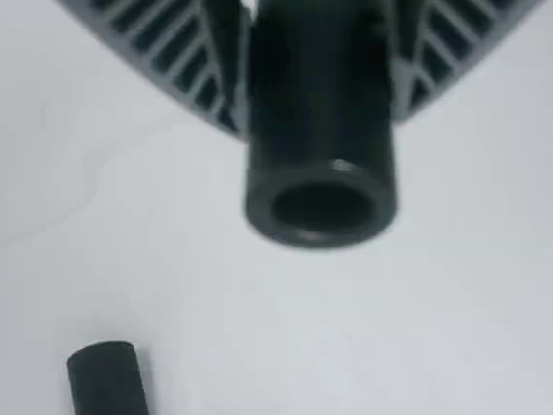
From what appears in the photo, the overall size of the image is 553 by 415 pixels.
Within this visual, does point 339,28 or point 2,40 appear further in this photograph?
point 2,40

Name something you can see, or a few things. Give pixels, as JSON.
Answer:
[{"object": "sleeve", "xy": [319, 190]}]

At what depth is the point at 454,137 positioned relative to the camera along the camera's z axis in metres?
0.254

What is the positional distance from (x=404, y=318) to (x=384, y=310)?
15 mm

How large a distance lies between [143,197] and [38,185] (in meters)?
0.052

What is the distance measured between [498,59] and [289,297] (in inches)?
7.15

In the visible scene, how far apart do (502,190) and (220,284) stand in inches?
7.03

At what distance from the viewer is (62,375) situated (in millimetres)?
260

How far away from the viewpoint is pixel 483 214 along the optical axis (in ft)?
0.884

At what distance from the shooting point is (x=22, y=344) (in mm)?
253

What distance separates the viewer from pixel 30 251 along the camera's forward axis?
0.239 metres

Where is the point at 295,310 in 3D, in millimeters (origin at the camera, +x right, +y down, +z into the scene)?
(12, 62, 269)

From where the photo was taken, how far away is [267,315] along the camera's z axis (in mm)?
268

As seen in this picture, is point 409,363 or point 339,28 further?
point 409,363

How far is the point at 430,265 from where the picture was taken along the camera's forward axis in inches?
10.74

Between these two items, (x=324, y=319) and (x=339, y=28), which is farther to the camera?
(x=324, y=319)

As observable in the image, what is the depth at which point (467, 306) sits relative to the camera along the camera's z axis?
0.284 metres

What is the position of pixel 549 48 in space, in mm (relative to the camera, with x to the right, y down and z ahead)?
(155, -91, 247)
